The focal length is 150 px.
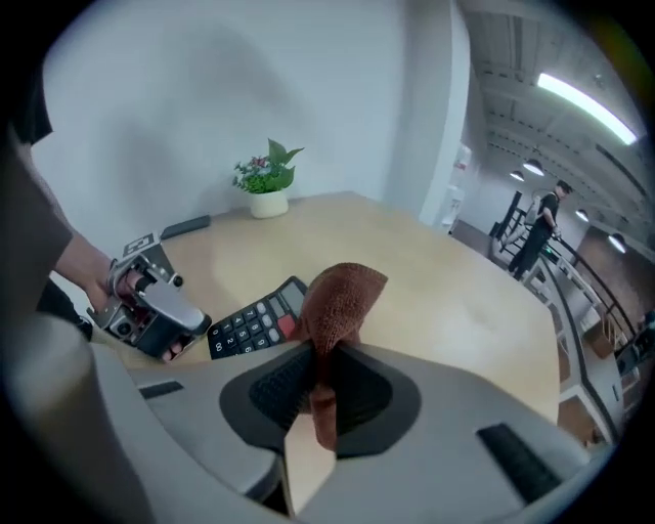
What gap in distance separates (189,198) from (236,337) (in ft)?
1.650

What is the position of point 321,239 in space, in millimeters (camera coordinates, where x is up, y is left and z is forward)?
(51, 10, 378)

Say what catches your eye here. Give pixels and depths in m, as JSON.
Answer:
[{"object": "table", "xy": [430, 308], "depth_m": 0.236}, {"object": "brown cloth", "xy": [342, 297], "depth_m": 0.101}, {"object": "calculator", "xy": [256, 318], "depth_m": 0.175}]

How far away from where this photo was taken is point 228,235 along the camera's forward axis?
365 mm

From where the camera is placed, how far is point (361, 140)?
669 millimetres

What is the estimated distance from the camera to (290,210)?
1.686ft

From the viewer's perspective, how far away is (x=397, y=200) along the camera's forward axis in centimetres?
108.0

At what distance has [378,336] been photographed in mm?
196

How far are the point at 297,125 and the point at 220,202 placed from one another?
1.316ft

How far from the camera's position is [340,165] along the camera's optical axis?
2.238 ft

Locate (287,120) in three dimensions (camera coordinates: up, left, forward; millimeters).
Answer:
(509, 140, 435)

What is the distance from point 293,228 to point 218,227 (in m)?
0.228

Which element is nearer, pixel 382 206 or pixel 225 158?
pixel 225 158

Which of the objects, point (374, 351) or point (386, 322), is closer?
point (374, 351)

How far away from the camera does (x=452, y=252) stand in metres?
0.395

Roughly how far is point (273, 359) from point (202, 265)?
311mm

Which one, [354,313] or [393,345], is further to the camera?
[393,345]

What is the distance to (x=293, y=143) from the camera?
1.643 feet
